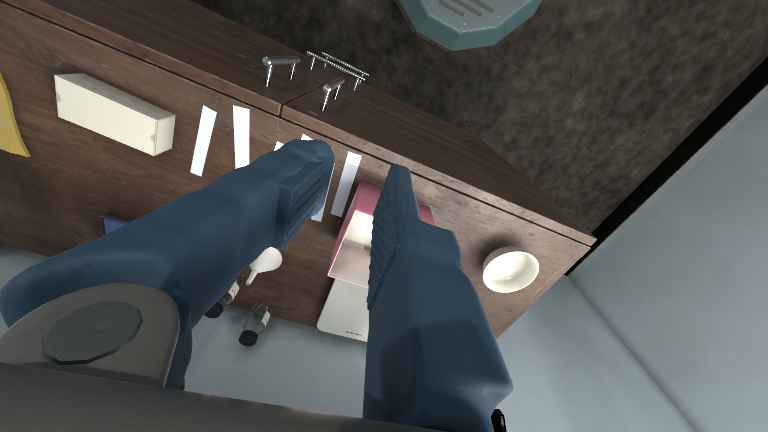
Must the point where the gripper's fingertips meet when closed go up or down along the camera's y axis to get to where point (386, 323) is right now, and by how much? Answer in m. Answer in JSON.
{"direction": "down", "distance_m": 0.043}

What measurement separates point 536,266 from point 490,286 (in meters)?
0.088

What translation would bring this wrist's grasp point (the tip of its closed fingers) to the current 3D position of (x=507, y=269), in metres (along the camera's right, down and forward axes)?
(0.246, 0.120, 0.389)

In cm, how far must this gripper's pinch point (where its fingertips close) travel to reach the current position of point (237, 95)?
35.2

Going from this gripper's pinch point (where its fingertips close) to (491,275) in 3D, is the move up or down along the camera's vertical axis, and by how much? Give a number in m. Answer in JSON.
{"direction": "down", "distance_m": 0.132}

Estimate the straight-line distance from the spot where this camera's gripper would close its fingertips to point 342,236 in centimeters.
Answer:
26.8

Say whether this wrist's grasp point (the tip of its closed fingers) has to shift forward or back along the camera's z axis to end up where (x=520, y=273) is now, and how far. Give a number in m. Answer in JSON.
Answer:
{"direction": "forward", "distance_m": 0.380}

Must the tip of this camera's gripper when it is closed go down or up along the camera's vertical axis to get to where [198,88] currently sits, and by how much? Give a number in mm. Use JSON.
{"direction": "up", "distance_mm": 163}

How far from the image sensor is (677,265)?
1.101 meters

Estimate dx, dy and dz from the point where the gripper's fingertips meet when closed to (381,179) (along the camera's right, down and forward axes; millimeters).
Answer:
(-2, -46, 301)

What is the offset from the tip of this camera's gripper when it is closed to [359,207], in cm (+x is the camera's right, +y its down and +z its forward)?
(-3.2, 0.3, 22.8)

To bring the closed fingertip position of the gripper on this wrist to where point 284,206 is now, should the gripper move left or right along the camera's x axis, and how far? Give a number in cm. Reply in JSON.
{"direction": "left", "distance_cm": 3.2}

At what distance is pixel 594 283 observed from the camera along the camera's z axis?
138.6 cm

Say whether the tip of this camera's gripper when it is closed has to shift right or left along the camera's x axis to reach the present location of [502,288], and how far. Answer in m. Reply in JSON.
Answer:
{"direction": "right", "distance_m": 0.231}

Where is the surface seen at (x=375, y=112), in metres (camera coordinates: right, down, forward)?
(-0.020, -0.243, 0.634)

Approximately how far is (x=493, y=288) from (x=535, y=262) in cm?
8.9

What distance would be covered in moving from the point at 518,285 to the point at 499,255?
0.094 metres

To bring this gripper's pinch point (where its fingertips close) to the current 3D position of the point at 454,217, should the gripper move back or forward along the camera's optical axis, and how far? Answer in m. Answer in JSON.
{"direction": "forward", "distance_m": 0.339}

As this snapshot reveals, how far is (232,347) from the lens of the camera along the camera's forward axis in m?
0.542

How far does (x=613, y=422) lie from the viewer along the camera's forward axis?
0.791 meters
